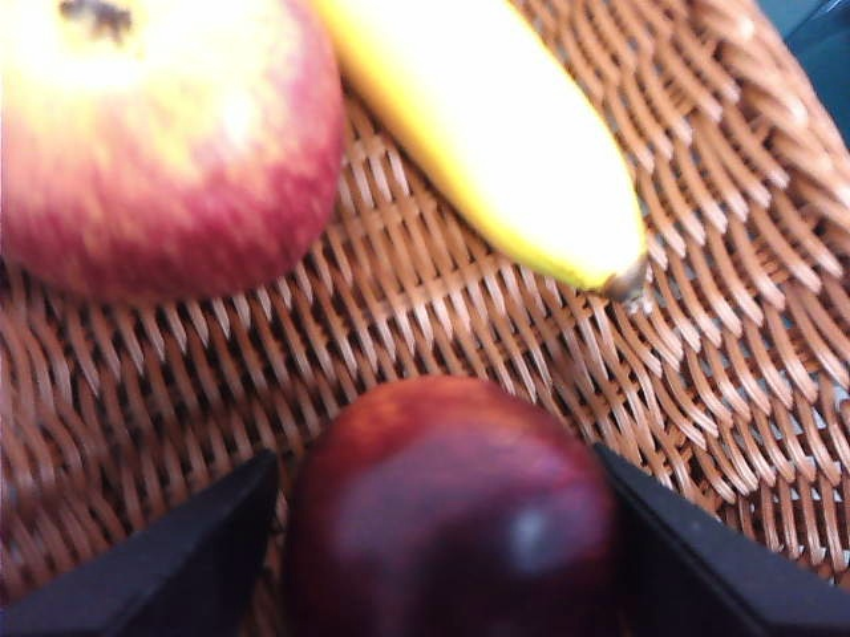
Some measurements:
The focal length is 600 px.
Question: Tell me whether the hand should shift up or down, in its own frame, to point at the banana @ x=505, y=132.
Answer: The gripper should go up.

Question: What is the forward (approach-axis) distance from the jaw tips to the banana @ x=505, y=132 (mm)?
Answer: Still 25 mm.

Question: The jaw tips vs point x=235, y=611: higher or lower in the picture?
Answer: In the picture, the jaw tips appear higher than point x=235, y=611.

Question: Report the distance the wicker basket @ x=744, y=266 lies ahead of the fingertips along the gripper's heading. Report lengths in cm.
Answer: 2.2 cm along the approach axis.

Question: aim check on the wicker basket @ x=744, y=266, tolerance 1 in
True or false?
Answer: False

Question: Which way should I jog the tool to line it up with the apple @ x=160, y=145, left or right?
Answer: Left.

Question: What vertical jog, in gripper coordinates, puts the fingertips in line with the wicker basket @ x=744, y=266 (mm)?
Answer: It's 36 mm up.

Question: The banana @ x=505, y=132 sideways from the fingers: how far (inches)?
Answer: Around 0.5 in right.

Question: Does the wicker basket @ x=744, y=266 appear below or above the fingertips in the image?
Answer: The wicker basket @ x=744, y=266 appears above the fingertips in the image.

